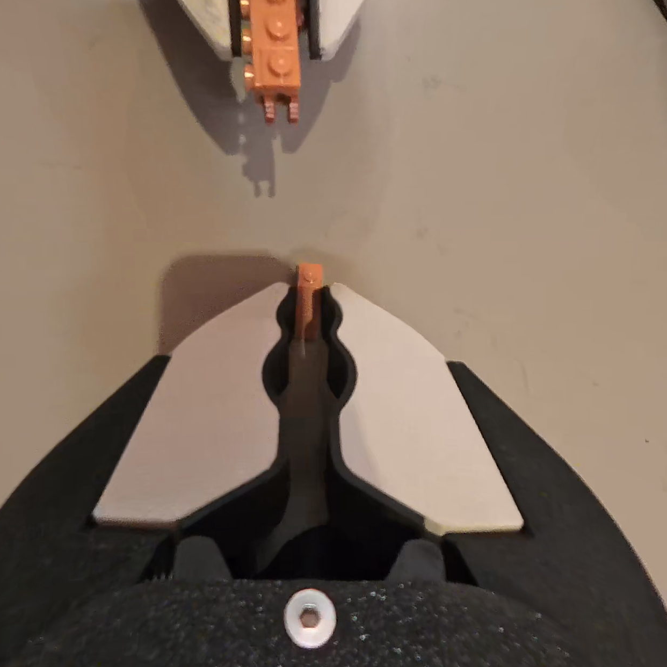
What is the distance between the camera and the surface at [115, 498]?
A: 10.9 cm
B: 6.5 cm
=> B
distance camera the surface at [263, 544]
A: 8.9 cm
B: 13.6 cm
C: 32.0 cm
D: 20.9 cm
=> B
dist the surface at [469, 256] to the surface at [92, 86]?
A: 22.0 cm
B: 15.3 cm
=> B
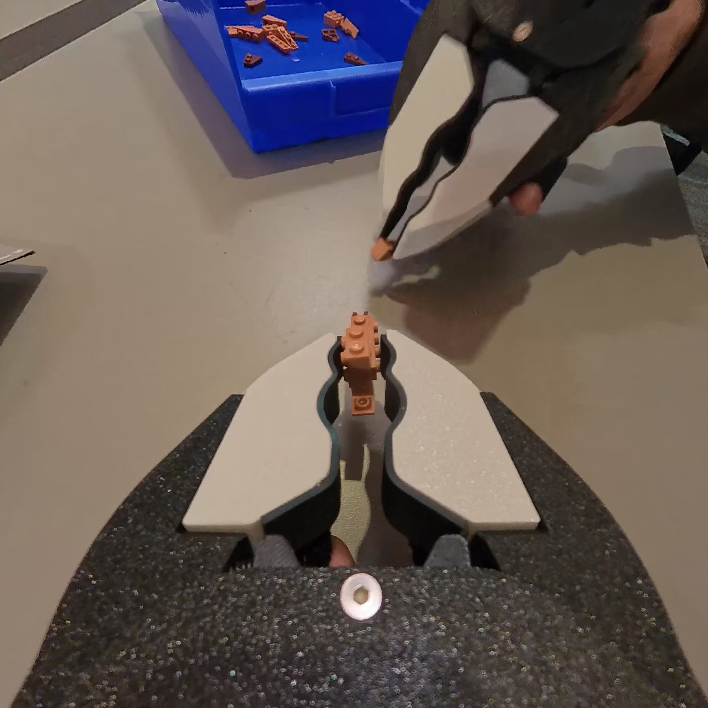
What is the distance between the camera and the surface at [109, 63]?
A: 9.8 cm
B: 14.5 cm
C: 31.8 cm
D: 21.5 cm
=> C
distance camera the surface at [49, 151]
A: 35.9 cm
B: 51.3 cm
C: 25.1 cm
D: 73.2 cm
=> C
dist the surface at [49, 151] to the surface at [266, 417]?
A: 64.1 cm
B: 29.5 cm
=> B
